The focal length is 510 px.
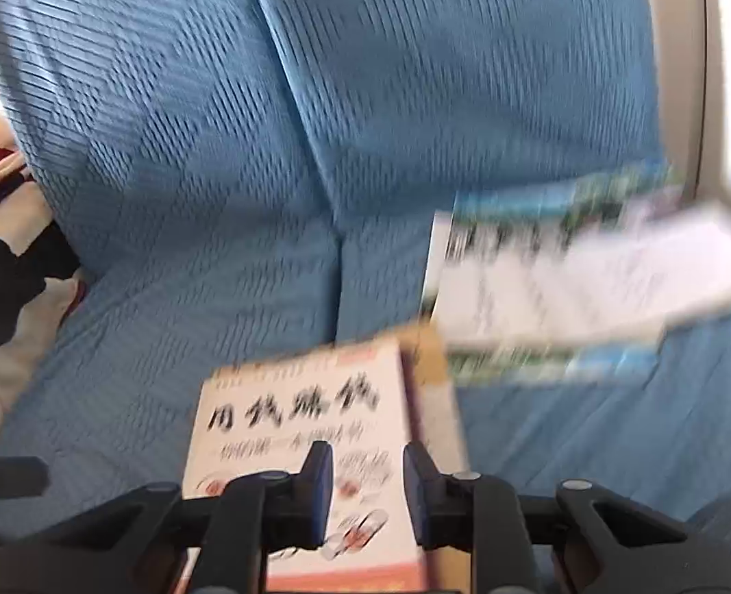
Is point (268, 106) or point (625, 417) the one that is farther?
point (268, 106)

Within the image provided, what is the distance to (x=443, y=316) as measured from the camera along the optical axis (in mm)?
382

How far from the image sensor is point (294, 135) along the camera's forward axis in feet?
1.558

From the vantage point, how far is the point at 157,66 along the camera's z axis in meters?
0.444

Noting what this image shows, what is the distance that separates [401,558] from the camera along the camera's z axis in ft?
0.721

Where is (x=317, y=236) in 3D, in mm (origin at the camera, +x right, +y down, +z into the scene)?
(-49, -62, 516)

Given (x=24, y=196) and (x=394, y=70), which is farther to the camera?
(x=24, y=196)

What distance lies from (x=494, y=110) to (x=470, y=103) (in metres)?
0.024

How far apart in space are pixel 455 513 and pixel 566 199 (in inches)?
16.44

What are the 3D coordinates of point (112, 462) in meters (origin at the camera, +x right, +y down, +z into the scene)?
(-0.206, 0.131, 0.359)

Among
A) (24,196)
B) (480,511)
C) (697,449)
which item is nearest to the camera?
(480,511)

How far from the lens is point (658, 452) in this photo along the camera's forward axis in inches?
9.83

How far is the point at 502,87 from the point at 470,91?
30 mm

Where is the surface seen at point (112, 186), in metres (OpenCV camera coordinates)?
(-0.296, -0.135, 0.537)

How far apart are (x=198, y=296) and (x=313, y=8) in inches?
11.79

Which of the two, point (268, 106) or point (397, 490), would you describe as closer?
point (397, 490)

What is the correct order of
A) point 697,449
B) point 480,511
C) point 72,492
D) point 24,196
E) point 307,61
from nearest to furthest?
point 480,511 → point 697,449 → point 72,492 → point 307,61 → point 24,196

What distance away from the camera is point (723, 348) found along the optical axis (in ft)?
0.931

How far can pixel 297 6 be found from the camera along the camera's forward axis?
38.1cm

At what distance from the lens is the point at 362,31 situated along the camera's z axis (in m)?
0.399

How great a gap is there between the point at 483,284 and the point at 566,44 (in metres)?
0.240

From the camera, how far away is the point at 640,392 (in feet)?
0.929

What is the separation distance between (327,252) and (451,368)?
0.201 m
